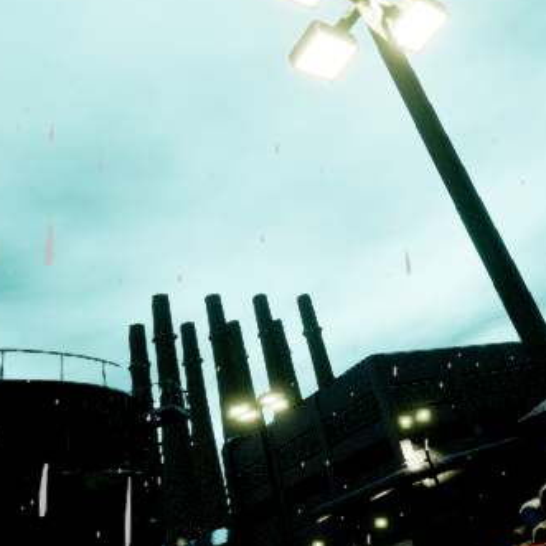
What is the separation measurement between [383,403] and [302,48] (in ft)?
118

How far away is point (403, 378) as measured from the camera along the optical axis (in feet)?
136

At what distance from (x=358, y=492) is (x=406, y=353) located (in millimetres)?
10394

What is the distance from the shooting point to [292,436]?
49.4 meters

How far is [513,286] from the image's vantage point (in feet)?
13.4

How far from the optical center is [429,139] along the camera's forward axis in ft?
15.9

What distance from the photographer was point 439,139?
15.5 feet

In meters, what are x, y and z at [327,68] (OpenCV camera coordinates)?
(0.75, -2.75, 6.65)

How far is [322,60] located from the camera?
21.3 ft

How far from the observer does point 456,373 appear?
44208mm

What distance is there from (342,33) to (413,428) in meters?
37.3

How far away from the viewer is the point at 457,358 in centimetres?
4557

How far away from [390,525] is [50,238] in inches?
1684

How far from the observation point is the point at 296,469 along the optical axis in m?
48.8

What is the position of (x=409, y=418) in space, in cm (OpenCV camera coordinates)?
(958, 941, 3666)

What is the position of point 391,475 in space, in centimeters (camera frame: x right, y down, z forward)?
(834, 1311, 3716)
